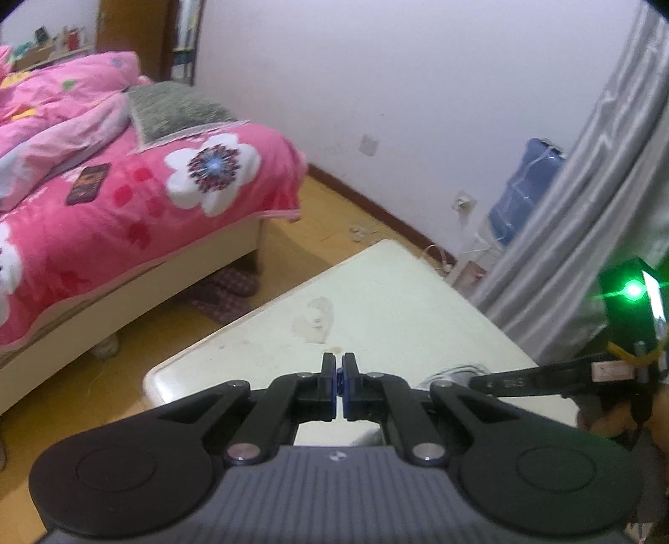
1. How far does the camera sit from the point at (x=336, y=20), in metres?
approximately 1.174 meters
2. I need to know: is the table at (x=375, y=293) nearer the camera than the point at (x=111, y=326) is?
yes
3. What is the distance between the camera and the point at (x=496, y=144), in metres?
approximately 1.024 meters
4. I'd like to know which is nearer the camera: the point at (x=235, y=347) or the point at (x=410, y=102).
the point at (x=235, y=347)
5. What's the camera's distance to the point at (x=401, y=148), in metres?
approximately 1.309 meters
